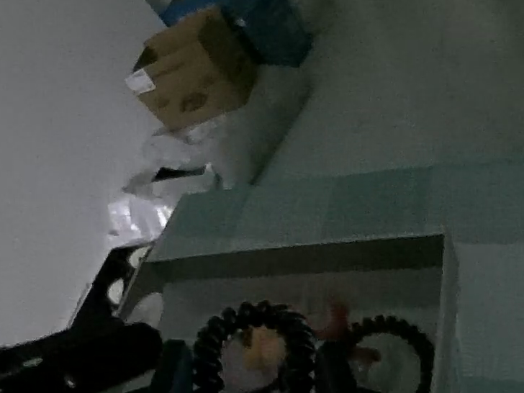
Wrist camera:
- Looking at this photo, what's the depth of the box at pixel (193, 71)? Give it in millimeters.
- 992 mm
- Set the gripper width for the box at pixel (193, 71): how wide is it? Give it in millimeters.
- 289 mm
